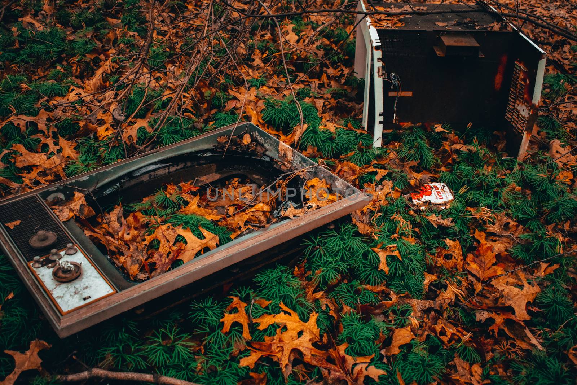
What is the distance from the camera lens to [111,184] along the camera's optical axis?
2.88m

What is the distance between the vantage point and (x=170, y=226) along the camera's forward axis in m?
2.78

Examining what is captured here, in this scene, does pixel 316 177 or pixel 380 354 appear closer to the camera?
pixel 380 354

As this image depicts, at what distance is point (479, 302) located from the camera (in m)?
2.83

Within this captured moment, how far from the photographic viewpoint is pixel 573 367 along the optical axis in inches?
95.0

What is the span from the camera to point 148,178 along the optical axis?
310 centimetres

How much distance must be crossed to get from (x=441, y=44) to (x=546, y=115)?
1909 mm

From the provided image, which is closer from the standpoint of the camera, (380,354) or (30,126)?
(380,354)

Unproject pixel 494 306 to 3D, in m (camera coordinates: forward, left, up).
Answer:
(2.77, -1.47, -0.81)

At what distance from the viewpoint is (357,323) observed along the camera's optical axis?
8.43 feet

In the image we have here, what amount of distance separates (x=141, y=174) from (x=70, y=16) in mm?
3921

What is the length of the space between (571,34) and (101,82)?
458 cm

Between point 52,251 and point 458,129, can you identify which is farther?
point 458,129

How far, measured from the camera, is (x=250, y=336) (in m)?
2.43

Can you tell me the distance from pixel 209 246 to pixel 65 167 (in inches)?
73.9

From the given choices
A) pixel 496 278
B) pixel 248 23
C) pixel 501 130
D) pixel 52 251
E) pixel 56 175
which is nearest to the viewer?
pixel 52 251

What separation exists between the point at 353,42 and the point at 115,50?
323 cm

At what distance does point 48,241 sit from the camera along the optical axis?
2234 mm

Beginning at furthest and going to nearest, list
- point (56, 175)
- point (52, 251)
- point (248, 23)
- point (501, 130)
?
point (248, 23) > point (501, 130) > point (56, 175) > point (52, 251)

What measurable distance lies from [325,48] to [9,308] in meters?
4.70

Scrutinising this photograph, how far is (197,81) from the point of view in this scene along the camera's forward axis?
13.1ft

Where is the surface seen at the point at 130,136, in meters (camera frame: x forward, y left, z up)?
(3.83, 1.57, 0.55)

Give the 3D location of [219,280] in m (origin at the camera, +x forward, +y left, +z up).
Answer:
(2.49, 0.44, -0.56)
